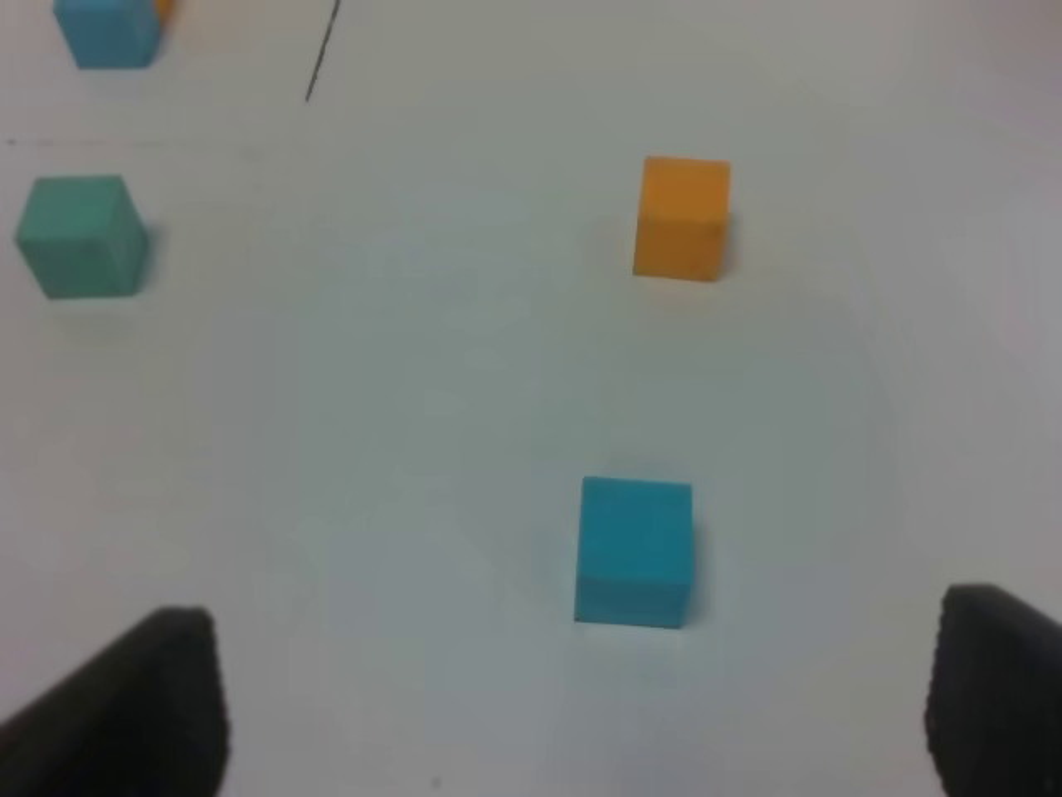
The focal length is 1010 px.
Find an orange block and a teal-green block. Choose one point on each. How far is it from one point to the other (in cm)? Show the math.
Orange block: at (682, 220), depth ≈ 46.2 cm
Teal-green block: at (80, 236), depth ≈ 45.7 cm
Offset in the image plane ≈ 27.1 cm
Depth offset = 46.2 − 45.7 = 0.5 cm
Distance = √(offset in the image plane² + depth offset²) = √(27.1² + 0.5²) = 27.1 cm
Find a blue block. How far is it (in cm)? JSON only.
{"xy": [634, 553], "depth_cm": 36.0}
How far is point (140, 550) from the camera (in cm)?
40.6
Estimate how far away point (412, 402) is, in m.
0.450
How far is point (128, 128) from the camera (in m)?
0.568
